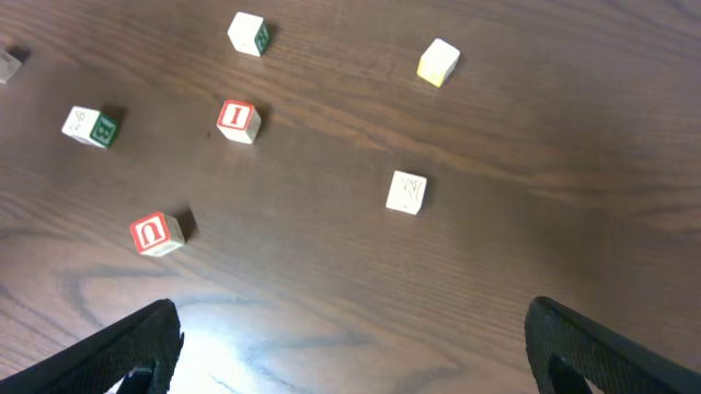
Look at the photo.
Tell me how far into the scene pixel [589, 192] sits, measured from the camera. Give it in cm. 34.9cm.
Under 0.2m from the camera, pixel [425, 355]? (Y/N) N.
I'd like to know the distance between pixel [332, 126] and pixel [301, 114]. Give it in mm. 36mm.
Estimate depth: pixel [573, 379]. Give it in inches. 2.8in.
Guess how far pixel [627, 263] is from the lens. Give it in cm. 32.9cm.
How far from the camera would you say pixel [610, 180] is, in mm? 352mm.
